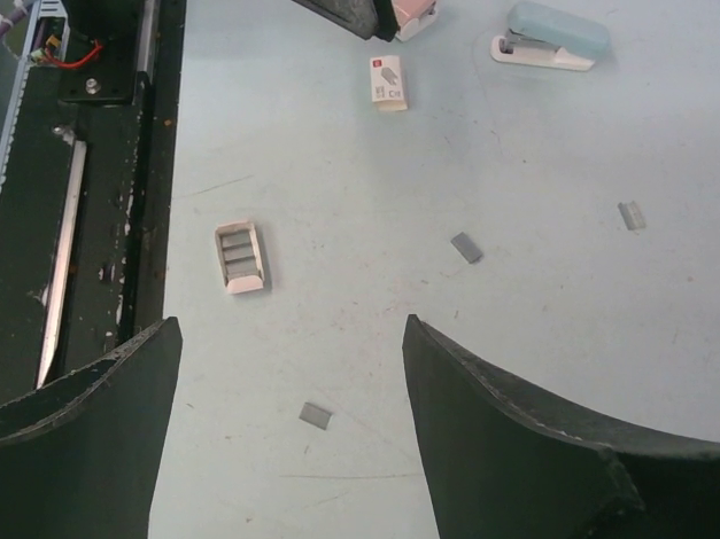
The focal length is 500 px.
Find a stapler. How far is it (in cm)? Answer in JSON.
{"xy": [554, 39], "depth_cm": 47.8}
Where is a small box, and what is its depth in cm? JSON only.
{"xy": [387, 91], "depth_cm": 47.2}
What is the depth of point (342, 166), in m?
0.46
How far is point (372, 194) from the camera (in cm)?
45.0
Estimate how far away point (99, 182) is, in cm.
44.7
